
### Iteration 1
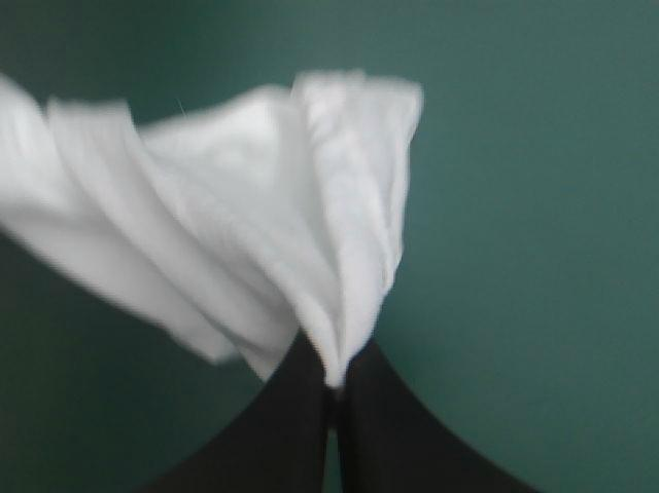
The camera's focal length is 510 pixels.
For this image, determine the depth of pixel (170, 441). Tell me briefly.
I'd estimate 24.4 cm.
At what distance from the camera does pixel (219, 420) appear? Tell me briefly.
Roughly 24.5 cm from the viewpoint.
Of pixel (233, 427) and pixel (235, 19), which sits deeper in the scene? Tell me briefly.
My answer is pixel (235, 19).
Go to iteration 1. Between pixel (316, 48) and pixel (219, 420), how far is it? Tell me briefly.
I get 18.8 cm.

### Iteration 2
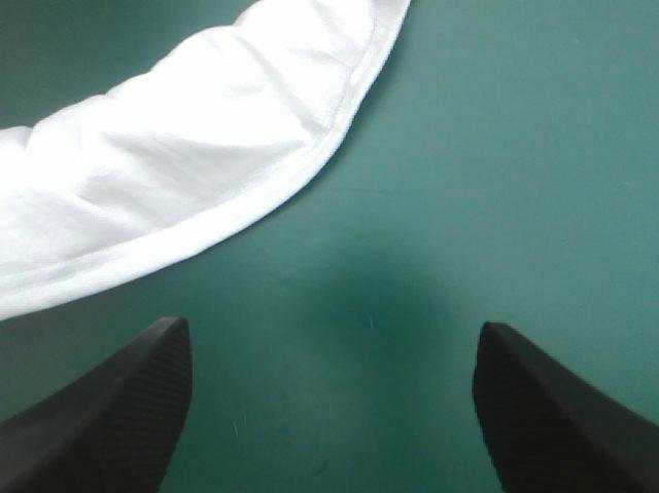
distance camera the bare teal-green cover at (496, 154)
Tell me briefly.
24.9 cm from the camera.
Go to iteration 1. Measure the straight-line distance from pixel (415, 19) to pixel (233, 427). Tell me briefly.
Around 22.9 cm.
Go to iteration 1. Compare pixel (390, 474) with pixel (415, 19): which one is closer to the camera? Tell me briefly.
I'd say pixel (390, 474).
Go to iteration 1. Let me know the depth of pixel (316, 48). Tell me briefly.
Its depth is about 25.5 cm.
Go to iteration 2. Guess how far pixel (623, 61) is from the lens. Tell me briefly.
That's 24.8 cm.
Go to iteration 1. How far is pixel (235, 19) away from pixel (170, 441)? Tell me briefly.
Around 20.9 cm.
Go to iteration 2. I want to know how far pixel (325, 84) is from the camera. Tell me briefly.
24.8 cm or so.
